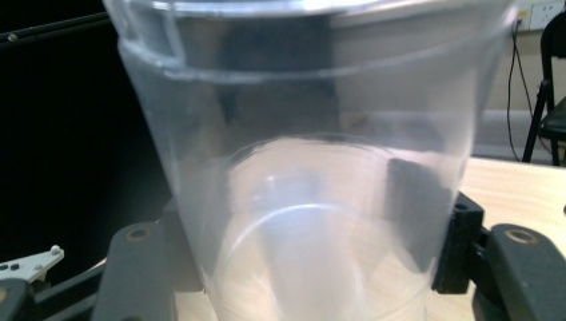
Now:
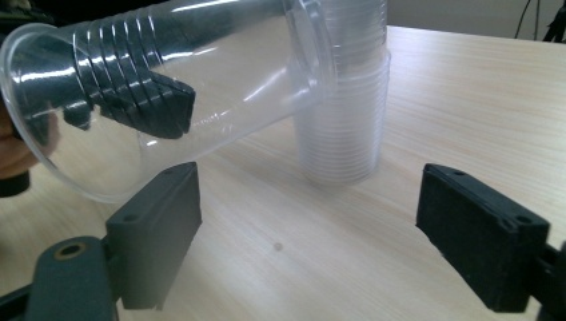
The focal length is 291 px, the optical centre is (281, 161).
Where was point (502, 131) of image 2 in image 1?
hidden
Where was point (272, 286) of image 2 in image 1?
out of view
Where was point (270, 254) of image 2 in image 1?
out of view
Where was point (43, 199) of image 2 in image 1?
out of view
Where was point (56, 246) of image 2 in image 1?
on the gripper
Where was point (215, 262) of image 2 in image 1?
out of view
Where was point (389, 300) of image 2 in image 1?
out of view
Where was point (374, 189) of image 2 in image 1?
out of view
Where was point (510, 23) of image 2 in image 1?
[500, 87]
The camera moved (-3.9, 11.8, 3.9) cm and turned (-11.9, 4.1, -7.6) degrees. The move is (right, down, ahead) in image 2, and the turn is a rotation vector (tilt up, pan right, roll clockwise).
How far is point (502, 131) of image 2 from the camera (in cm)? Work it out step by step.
In image 1: hidden, so can't triangulate
Estimated depth: about 25.9 cm
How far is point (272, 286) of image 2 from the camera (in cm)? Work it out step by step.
In image 1: out of view, so can't triangulate
Estimated depth: about 17.6 cm
